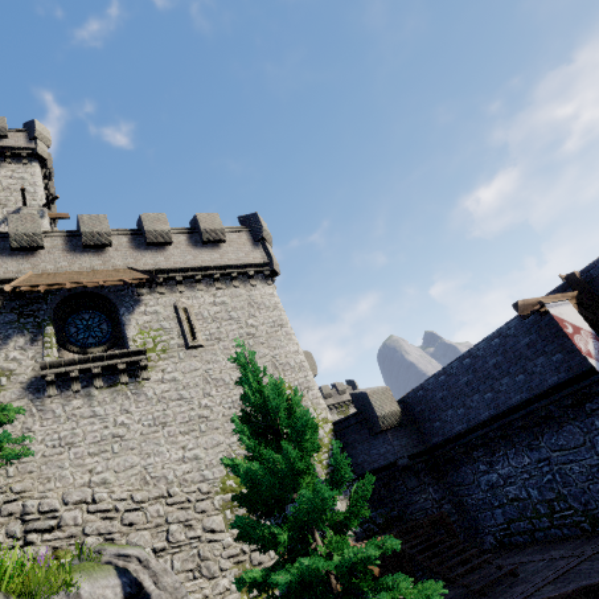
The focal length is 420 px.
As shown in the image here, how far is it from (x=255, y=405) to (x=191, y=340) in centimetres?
1014

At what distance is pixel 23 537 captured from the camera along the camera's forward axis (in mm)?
11877

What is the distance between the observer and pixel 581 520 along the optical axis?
14670 millimetres

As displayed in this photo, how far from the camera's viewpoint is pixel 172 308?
65.3 ft

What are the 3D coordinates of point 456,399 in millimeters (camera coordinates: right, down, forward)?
(6345, 4198, 17861)

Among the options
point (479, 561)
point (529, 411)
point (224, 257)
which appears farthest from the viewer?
point (224, 257)

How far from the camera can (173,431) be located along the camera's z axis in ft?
53.7

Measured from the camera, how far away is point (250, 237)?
2442cm

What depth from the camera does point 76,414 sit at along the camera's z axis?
15.2 metres

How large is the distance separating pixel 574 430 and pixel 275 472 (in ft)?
37.2

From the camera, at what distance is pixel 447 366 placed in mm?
18138

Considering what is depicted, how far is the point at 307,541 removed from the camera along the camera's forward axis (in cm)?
874

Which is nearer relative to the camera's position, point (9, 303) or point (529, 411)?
point (529, 411)

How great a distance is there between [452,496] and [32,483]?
56.0ft

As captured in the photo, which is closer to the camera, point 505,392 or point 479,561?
point 479,561

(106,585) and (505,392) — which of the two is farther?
(505,392)

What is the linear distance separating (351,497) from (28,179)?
29.9 metres

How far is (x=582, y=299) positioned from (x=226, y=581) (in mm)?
14250

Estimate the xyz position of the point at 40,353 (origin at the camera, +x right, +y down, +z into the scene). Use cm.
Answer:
(-1057, 222, 1606)

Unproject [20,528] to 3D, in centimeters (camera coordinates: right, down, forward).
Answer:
(-882, 724, 1198)

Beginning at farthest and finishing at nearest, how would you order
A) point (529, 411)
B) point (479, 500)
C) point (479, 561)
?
1. point (479, 500)
2. point (529, 411)
3. point (479, 561)

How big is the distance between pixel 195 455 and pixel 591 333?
13.6m

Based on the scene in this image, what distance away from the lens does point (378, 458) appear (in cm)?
1867
